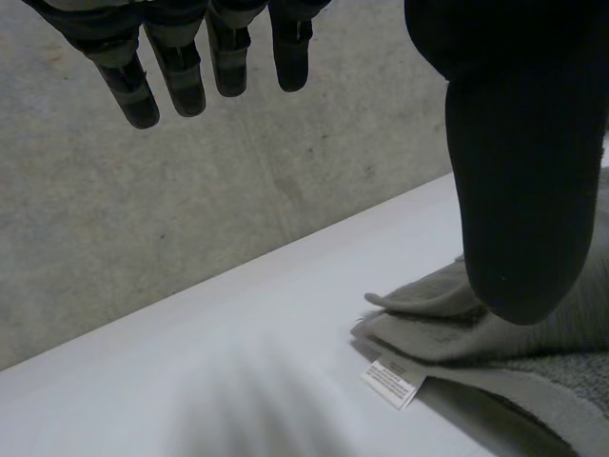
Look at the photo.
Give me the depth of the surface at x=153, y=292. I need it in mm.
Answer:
Roughly 594 millimetres
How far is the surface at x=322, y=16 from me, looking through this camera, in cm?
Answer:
Roughly 69.0 centimetres
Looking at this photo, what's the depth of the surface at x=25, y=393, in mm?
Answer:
Roughly 465 millimetres
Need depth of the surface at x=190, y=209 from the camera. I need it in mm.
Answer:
Roughly 612 millimetres
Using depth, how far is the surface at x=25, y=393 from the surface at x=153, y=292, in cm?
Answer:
Roughly 20.0 centimetres
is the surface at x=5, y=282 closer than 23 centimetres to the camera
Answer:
Nope
